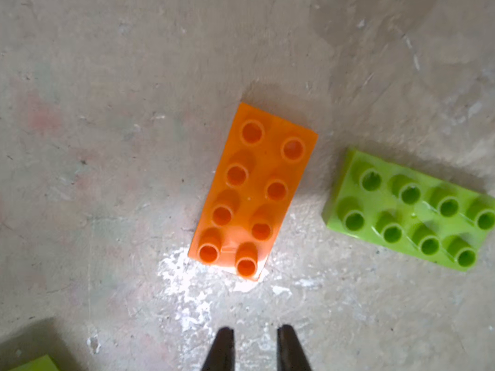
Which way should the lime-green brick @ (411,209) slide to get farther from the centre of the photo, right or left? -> right
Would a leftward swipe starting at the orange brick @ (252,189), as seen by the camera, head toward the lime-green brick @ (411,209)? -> no
